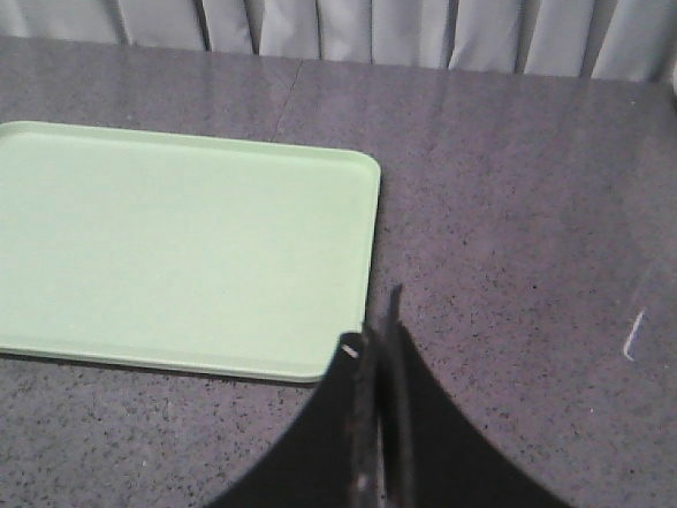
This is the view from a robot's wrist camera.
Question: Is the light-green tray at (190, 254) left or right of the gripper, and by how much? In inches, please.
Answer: About 5.4 inches left, I think.

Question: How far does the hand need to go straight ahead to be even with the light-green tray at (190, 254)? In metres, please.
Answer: Close to 0.294 metres.

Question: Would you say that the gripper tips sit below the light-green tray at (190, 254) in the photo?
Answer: Yes.

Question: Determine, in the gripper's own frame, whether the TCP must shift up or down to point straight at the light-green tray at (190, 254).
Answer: The gripper should go down.

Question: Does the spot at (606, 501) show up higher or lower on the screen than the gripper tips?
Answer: In the camera image, the spot at (606, 501) appears lower than the gripper tips.

